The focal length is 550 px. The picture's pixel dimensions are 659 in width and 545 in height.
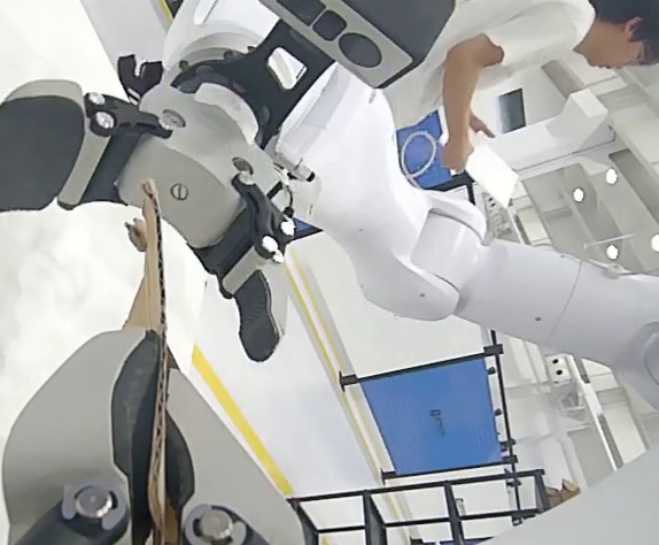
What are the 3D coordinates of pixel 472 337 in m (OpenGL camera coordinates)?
(0.918, -0.440, -4.000)

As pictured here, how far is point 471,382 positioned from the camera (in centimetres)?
404.5

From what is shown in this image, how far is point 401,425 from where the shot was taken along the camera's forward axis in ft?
13.840

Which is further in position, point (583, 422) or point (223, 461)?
point (583, 422)

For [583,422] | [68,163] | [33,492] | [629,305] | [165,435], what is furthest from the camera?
[583,422]

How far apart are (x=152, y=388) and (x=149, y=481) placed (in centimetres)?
2.1

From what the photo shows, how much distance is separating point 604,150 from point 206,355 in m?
4.719

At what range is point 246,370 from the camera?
258.1cm

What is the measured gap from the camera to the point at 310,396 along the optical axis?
11.457ft

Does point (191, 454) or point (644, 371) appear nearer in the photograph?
point (191, 454)

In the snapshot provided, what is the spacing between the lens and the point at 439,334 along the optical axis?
401.5 centimetres

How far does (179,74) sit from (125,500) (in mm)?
274

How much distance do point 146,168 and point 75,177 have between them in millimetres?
33

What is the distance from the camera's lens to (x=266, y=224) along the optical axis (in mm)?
263

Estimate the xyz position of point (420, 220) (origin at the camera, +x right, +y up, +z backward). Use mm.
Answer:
(75, 43, -535)

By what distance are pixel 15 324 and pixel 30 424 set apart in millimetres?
300

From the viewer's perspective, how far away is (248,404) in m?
2.481

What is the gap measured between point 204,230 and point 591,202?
244.38 inches

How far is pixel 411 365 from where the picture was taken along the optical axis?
13.527ft

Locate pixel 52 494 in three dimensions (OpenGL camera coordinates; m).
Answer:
(-0.048, -0.039, -0.085)

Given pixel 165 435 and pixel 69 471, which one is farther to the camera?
pixel 165 435

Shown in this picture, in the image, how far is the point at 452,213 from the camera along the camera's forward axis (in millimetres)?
561

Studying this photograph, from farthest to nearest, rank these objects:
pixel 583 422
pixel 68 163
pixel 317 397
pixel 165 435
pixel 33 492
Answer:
pixel 583 422
pixel 317 397
pixel 68 163
pixel 165 435
pixel 33 492
